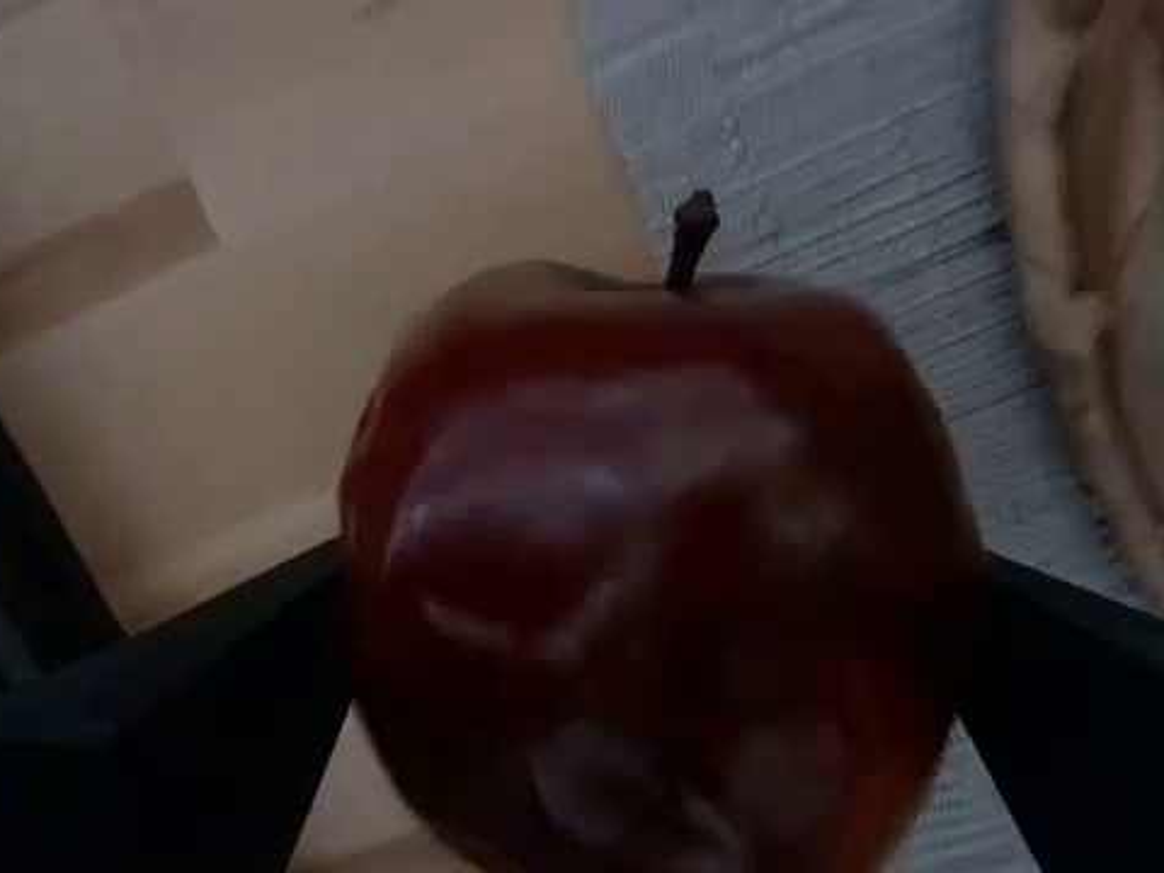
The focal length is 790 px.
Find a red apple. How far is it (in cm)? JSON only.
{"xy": [668, 558], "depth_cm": 6.9}
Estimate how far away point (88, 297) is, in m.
0.138
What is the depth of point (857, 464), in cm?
7.3
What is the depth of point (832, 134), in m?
0.123
